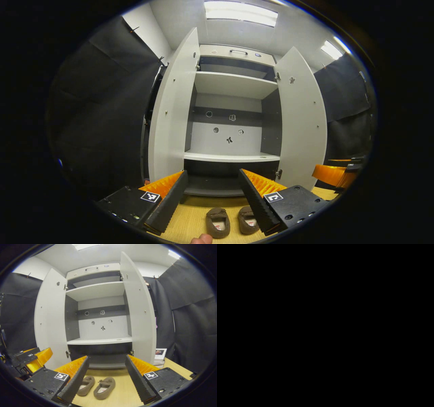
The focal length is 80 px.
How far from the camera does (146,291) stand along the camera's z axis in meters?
0.207

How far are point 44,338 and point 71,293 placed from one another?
472mm

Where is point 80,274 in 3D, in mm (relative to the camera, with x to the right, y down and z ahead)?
(-241, -517, 498)

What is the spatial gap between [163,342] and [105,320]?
3.071 feet

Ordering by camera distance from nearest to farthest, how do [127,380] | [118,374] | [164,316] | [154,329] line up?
[154,329]
[127,380]
[118,374]
[164,316]

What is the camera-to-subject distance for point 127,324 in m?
0.709

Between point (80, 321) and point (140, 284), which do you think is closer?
point (140, 284)

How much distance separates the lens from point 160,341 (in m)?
0.925

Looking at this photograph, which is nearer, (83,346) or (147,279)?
(83,346)

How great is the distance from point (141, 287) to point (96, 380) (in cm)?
62.1

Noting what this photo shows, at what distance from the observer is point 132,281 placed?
294 mm

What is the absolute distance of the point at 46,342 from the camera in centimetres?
28.8

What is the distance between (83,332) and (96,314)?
0.246 m

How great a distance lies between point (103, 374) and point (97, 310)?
65.1 cm

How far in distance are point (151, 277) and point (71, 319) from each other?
148.5cm

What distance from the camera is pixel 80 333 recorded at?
0.760 metres

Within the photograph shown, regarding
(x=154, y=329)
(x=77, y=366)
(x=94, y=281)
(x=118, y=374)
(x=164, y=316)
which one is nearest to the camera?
(x=77, y=366)

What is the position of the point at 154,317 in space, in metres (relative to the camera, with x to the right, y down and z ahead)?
(0.140, -0.027, 0.205)

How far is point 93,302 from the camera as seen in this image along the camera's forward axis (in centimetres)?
75.7

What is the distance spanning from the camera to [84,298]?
71.2 centimetres

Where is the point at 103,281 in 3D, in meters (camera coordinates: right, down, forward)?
(-0.043, -0.501, 0.666)

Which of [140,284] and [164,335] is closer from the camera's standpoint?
[140,284]

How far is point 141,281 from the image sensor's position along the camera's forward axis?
212mm
